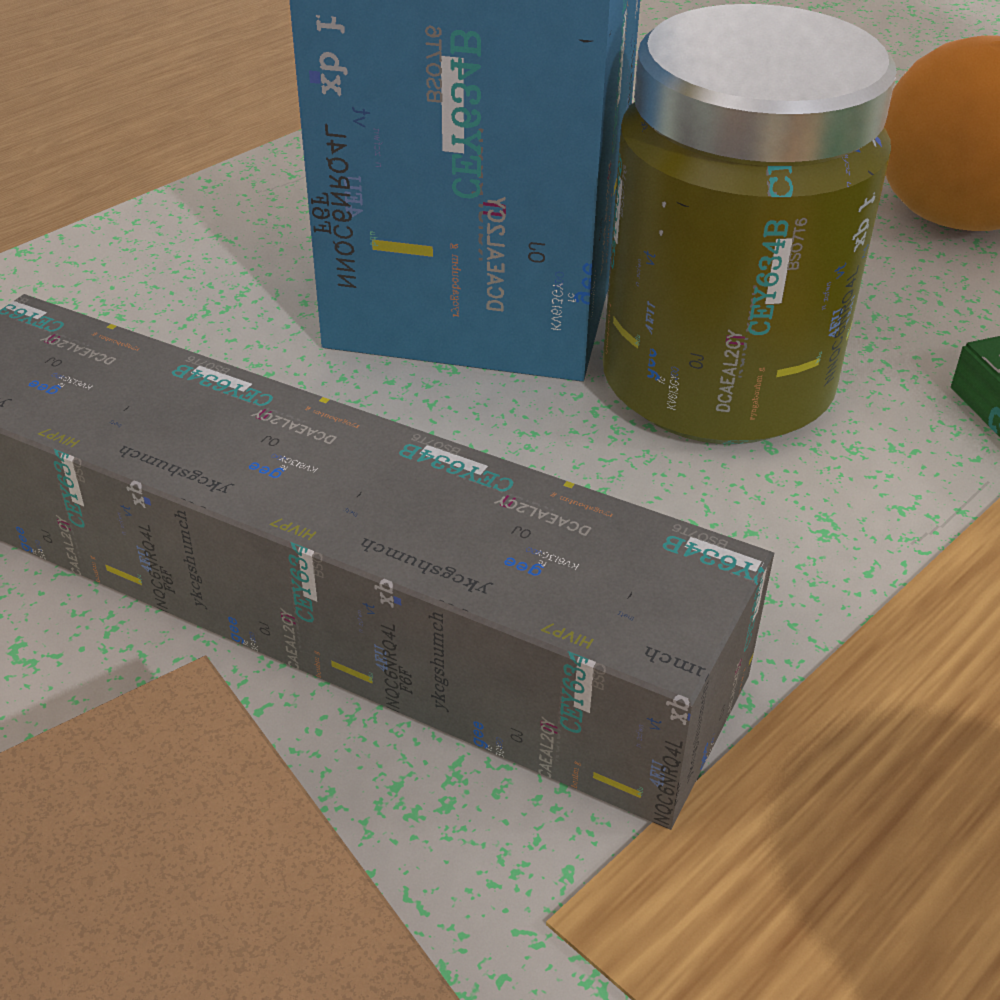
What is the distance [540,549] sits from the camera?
0.25 metres

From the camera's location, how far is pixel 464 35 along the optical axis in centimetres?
30.3

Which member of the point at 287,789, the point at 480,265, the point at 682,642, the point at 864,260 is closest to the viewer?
the point at 287,789

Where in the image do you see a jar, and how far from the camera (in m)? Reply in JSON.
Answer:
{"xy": [744, 218], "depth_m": 0.292}

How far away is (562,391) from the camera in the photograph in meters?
0.36

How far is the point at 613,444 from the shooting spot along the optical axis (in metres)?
0.34

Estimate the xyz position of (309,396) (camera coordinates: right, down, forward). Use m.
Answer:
(-0.042, -0.023, 0.290)

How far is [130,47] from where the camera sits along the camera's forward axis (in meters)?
2.45

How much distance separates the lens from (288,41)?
2.48m

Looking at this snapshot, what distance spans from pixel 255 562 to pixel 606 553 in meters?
0.07

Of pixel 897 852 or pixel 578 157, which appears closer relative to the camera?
pixel 897 852

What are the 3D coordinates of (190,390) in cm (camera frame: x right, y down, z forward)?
(-6.8, -2.4, 29.1)

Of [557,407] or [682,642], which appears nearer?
[682,642]

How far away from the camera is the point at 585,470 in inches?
13.09

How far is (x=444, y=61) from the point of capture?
0.31 metres

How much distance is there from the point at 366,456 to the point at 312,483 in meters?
0.01

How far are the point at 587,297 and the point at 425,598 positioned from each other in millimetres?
126
